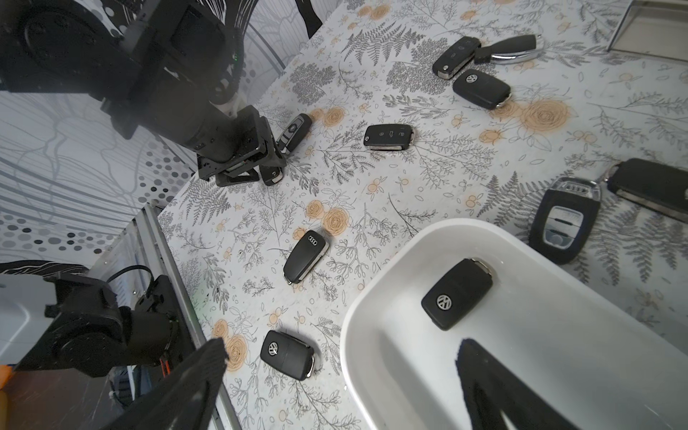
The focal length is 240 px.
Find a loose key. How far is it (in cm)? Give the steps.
Pixel: (388, 137)
Edges: (363, 137), (413, 137)
Size in the image = 413 - 363 = 50 px
True size ~ 6.6 cm
Distance from the camera = focal length * true size / size in the image = 240 * 6.6 / 50 = 31.7 cm
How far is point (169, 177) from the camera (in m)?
0.55
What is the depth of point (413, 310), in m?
0.24
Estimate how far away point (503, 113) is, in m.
0.29
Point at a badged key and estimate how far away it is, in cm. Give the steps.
Pixel: (457, 294)
Edges: (431, 319), (484, 266)
Size in the image = sqrt((484 - 431)**2 + (319 - 266)**2) = 75 px
True size ~ 6.6 cm
Distance from the camera = focal length * true size / size in the image = 240 * 6.6 / 75 = 21.1 cm
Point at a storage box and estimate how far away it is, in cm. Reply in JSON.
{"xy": [577, 334], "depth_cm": 18.6}
